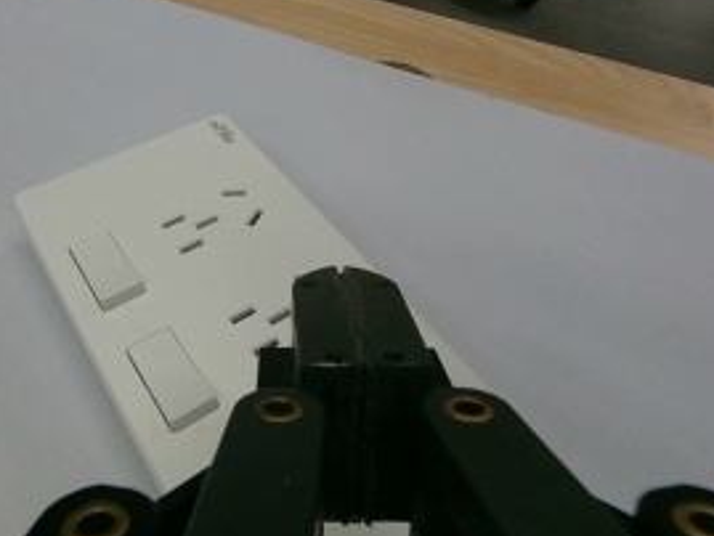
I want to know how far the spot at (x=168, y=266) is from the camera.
17.1cm

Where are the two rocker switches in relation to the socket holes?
The two rocker switches are next to the socket holes, to their left on the same white panel.

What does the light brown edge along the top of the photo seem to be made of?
Wood, or something wood-like.

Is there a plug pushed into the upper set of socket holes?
No, the upper set of socket holes is empty.

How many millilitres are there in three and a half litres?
There are 3500 millilitres in three and a half litres.

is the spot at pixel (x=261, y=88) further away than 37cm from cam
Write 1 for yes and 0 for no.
0

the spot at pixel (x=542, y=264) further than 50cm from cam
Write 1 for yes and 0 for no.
0

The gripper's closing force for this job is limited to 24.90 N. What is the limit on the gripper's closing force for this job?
The gripper's closing force is limited to 24.90 N.

